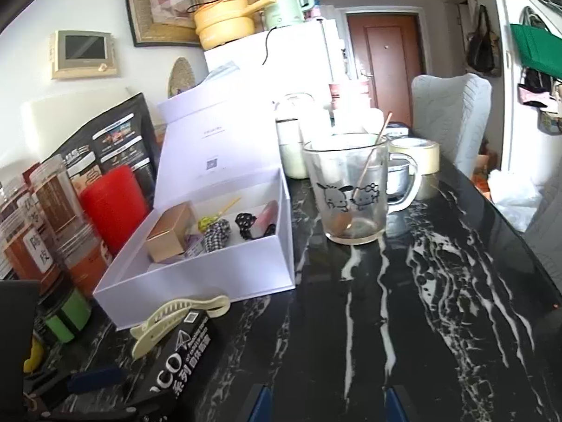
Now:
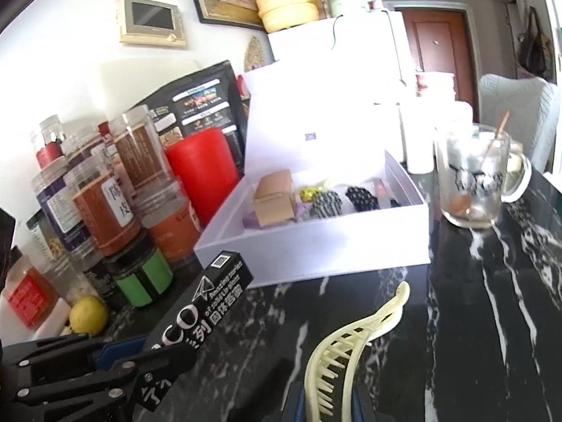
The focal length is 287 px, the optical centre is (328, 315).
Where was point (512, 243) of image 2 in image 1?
[400, 256]
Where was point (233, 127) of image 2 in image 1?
[146, 160]
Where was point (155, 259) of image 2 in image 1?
[74, 299]
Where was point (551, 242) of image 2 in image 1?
[446, 250]
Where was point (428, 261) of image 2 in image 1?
[292, 287]
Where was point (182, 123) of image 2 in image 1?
[101, 161]
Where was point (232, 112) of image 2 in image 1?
[145, 145]
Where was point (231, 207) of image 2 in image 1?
[135, 245]
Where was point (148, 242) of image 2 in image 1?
[66, 284]
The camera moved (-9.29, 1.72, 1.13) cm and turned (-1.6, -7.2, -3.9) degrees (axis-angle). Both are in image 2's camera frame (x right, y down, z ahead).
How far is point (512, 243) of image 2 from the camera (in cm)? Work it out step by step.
Match in image 1: (400, 256)
Lens distortion: too large to triangulate
Depth ≈ 25.7 cm
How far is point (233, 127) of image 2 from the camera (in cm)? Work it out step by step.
Match in image 1: (146, 160)
Lens distortion: too large to triangulate
Depth ≈ 40.4 cm
